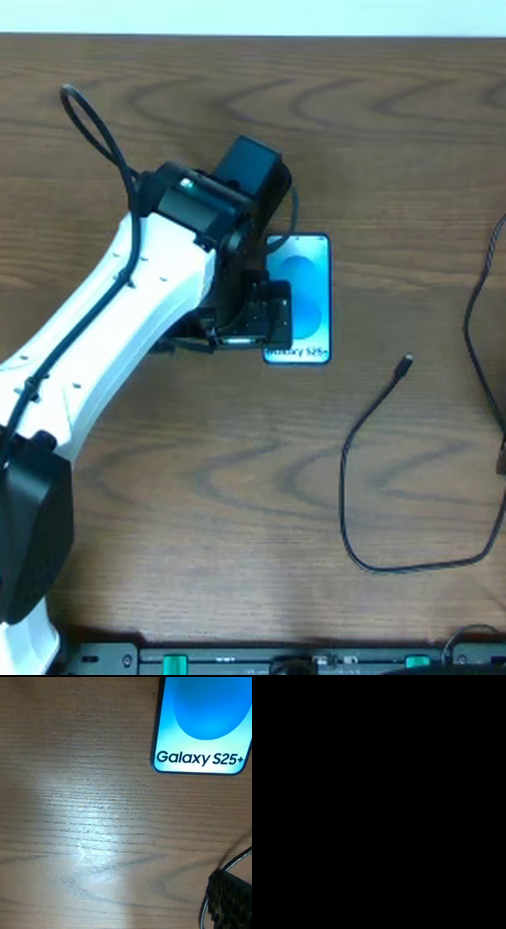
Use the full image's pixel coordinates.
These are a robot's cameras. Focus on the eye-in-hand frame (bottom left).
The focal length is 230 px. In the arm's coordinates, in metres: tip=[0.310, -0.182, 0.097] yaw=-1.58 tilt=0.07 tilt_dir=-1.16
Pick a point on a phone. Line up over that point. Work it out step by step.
Phone: pixel (208, 722)
Where the gripper would land: (92, 790)
Gap right in the image ≈ 0.083 m
Gap up in the image ≈ 0.057 m
Image right, in the arm's axes = (cos(yaw), sin(yaw)) = (cos(-1.58), sin(-1.58)) = (-0.009, -1.000)
Image up, in the arm's axes = (-sin(yaw), cos(yaw)) = (1.000, -0.009)
Move = gap right × image right + gap up × image up = 0.083 × (-0.009, -1.000) + 0.057 × (1.000, -0.009) = (0.056, -0.084) m
Target = tip + move = (0.310, -0.182) + (0.056, -0.084) = (0.366, -0.266) m
Distance to move = √(0.056² + (-0.084)²) = 0.101 m
Lined up before moving (within 0.02 m)? 0.101 ≥ 0.02, so no
